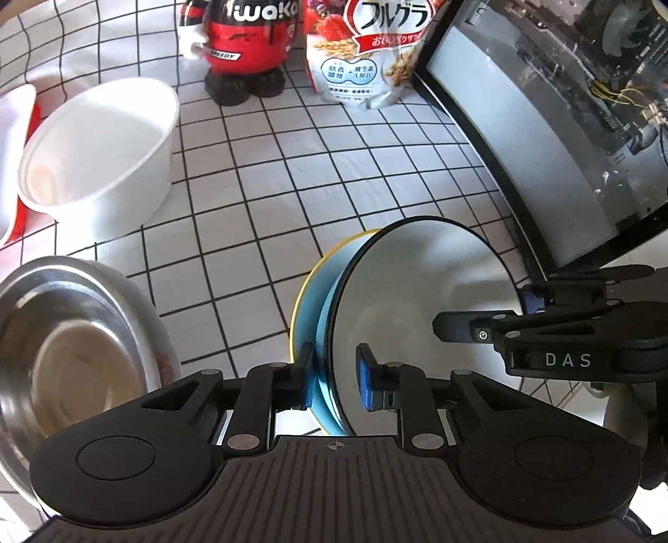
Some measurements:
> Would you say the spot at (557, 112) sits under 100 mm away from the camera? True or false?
false
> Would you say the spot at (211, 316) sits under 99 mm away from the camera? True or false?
false
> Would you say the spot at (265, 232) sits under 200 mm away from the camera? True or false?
false
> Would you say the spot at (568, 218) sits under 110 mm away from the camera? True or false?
false
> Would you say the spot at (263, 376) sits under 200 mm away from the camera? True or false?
true
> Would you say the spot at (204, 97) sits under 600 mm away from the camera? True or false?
true
